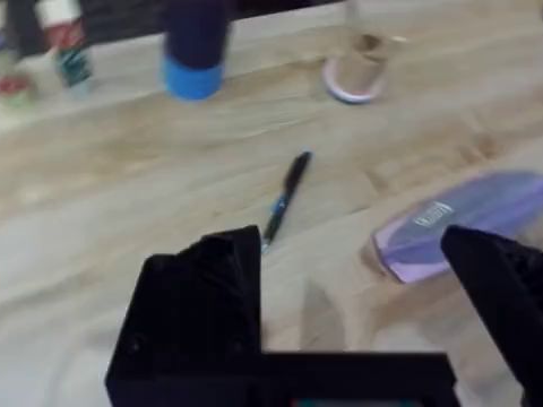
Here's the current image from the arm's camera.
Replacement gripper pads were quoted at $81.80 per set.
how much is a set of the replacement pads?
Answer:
$81.80 per set
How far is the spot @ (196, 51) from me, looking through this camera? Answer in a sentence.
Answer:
The estimated depth of the spot @ (196, 51) from the camera is 44.6cm.
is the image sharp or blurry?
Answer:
It's fairly blurry, especially toward the top of the frame.
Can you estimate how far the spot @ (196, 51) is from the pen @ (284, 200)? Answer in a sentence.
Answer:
The spot @ (196, 51) lies at a distance from the pen @ (284, 200) of about 19.4cm.
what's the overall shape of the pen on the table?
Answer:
long, thin and straight
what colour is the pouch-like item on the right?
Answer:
It's a light purple, close to lavender.
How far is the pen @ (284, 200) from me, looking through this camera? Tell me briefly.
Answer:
The pen @ (284, 200) has a depth from the camera of 49.1cm.
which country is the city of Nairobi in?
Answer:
Nairobi is in Kenya.
